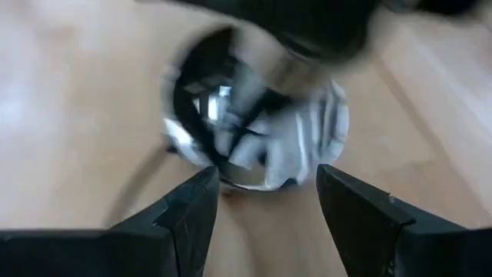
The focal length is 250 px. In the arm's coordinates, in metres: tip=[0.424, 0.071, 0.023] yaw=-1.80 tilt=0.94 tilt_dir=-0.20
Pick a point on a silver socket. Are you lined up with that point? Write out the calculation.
Silver socket: pixel (257, 131)
Where the gripper would land if lowered straight down: (266, 203)
Error right in the image ≈ -0.004 m
Error up in the image ≈ 0.026 m
Image right, in the arm's axes = (cos(yaw), sin(yaw)) = (cos(-1.80), sin(-1.80)) = (-0.227, -0.974)
Image up, in the arm's axes = (-sin(yaw), cos(yaw)) = (0.974, -0.227)
Move = error right * image right + error up * image up = -0.004 * (-0.227, -0.974) + 0.026 * (0.974, -0.227) = (0.026, -0.002) m
New position = tip + move = (0.424, 0.071) + (0.026, -0.002) = (0.450, 0.069) m
Length of the move = sqrt(0.026^2 + (-0.002)^2) = 0.026 m
Lined up (within 0.02 m)? 0.026 >= 0.02, so no
